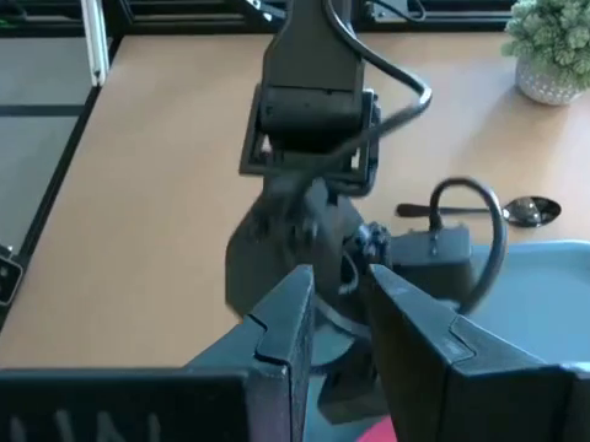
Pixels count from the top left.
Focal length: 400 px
point <81, 425> vs point <307, 20> nearer: point <81, 425>
depth at point <481, 55>: 597 mm
closer one (point <545, 226>, point <169, 34>): point <545, 226>
point <401, 387> z-depth: 79 mm
point <113, 144> camera depth: 554 mm
direct distance point <113, 144>–point <169, 34>: 238 mm
line length point <401, 387> to point <81, 425>: 61 mm
measured distance point <481, 55> to point <307, 20>: 492 mm
